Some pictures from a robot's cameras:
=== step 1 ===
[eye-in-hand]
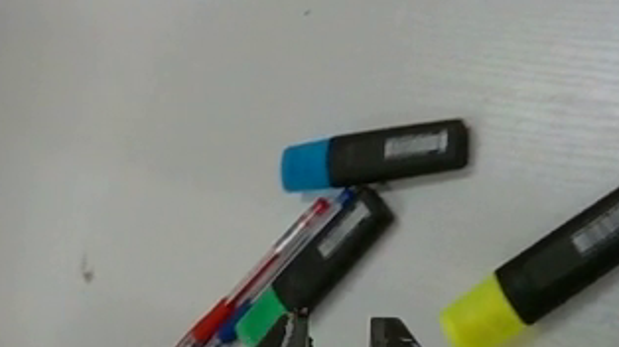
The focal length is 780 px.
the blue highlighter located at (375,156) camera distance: 37.4 centimeters
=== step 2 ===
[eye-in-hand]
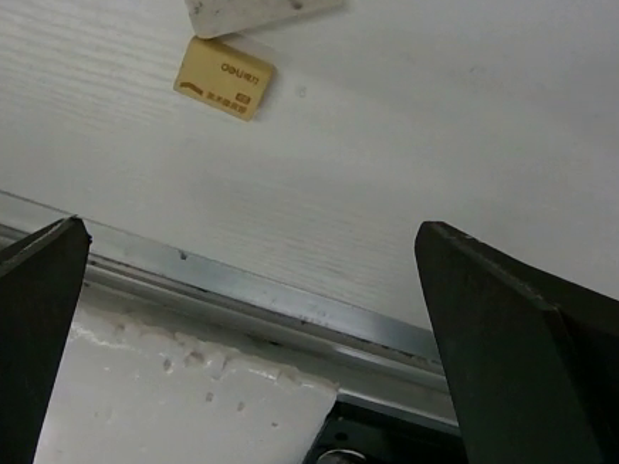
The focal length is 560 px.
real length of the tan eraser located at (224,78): 3.2 centimeters
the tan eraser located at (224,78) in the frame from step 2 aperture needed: 2.3 centimeters
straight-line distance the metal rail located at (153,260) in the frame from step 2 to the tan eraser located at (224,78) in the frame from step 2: 11.3 centimeters
